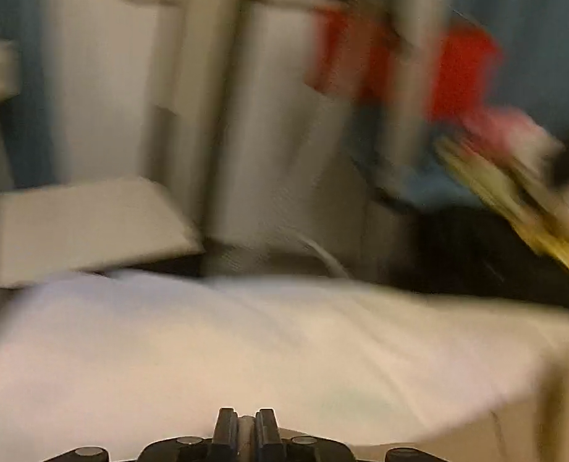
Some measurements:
(1) depth of the spot at pixel (49, 96)
A rough figure will do.
Solution: ~119 cm
(2) I'm wondering how far the spot at pixel (49, 96) is from the spot at pixel (527, 247). A rough figure will do.
Solution: ~130 cm
(3) How far away does the spot at pixel (80, 327) sit from the point where this was shot? A rough figure will do.
Solution: ~26 cm
(4) Which is the more distant of the spot at pixel (527, 247) and the spot at pixel (484, 124)?
Solution: The spot at pixel (484, 124)
(5) what's the real distance the spot at pixel (80, 327) to the spot at pixel (557, 0)
A rough figure will do.
Solution: ~127 cm
(6) Which is nearer in depth, the spot at pixel (283, 2) or the spot at pixel (254, 362)?
Solution: The spot at pixel (254, 362)
(7) Tell me the distance from the viewpoint to the spot at pixel (557, 0). A rough figure will do.
Solution: ~92 cm
(8) Estimate the true distance between the spot at pixel (283, 2) and the spot at pixel (254, 362). A rough figure will do.
Solution: ~114 cm
